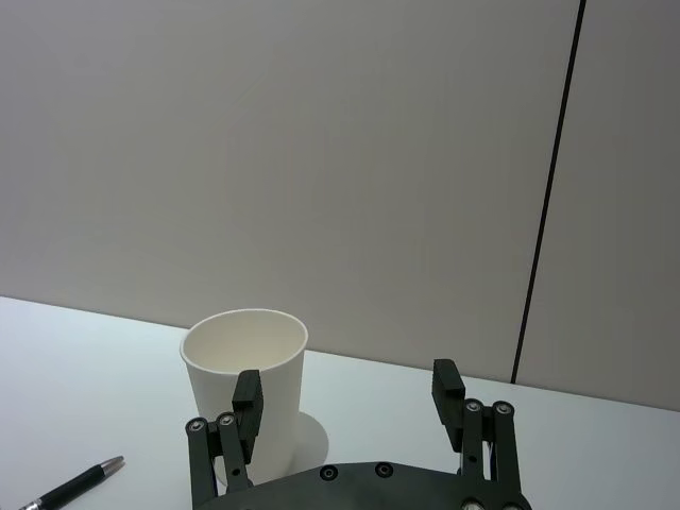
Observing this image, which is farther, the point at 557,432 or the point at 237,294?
the point at 237,294

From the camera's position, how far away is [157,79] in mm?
407

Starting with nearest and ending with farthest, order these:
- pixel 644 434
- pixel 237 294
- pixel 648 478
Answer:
pixel 648 478 < pixel 644 434 < pixel 237 294

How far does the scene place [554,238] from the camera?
1.168 ft

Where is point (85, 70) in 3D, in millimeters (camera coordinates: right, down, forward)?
(-259, -190, 425)

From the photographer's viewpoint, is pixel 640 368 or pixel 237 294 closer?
pixel 640 368

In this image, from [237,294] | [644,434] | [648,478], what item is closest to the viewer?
[648,478]

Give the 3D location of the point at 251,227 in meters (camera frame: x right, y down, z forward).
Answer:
(-0.091, -0.029, 0.440)

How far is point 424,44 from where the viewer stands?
0.329 metres

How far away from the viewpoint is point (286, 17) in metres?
0.352

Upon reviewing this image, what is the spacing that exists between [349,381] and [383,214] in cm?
17.1

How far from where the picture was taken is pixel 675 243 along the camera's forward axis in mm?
331

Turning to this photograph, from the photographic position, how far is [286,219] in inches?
16.68

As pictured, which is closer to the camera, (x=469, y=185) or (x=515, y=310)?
(x=469, y=185)

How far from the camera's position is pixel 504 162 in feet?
1.130

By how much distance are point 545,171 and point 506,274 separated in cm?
9.7

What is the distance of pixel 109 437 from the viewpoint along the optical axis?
350 mm

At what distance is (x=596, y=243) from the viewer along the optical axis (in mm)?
348

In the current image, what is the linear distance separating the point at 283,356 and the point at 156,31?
323mm

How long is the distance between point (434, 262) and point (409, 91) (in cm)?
15.4

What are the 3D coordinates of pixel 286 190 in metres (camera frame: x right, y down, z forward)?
(-0.051, -0.064, 0.412)

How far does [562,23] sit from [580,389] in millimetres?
323

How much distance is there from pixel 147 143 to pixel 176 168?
0.040 meters
